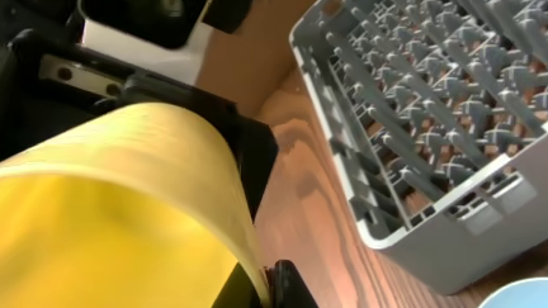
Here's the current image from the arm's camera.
Operator: Depth estimate for the spot at column 343, row 261, please. In cm, please. Number only.
Robot: 51
Operator: Depth estimate for the spot at column 443, row 24, please. In cm, please. Number only.
Robot: 53
Operator: Depth check: which is nearer the camera, the spot at column 80, row 222 or the spot at column 119, row 39?
Robot: spot at column 80, row 222
Operator: Compare the depth of the spot at column 71, row 213 and the spot at column 353, row 107. Which is farther?
Robot: spot at column 353, row 107
